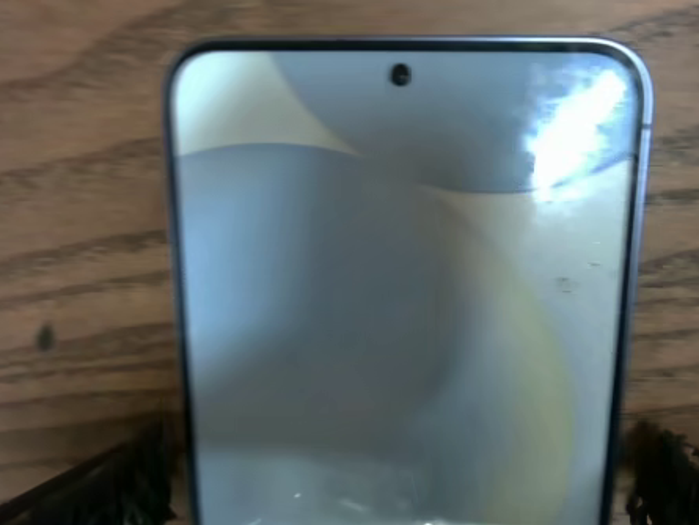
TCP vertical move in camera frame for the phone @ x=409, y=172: up
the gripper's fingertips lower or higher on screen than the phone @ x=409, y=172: lower
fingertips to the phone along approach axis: 14 millimetres
